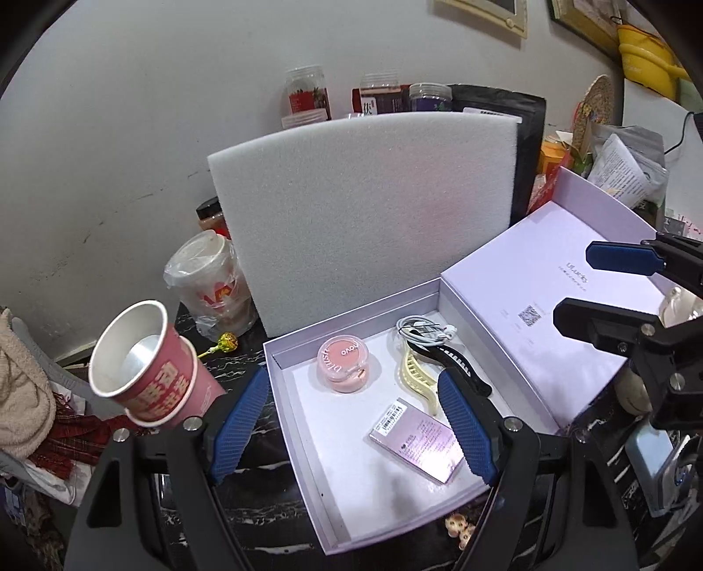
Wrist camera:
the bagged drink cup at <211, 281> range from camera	29.6 cm.
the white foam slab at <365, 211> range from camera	27.1 cm.
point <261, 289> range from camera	31.4 cm.
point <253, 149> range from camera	22.3 cm.
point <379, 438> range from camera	22.9 cm.
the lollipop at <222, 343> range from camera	33.3 cm.
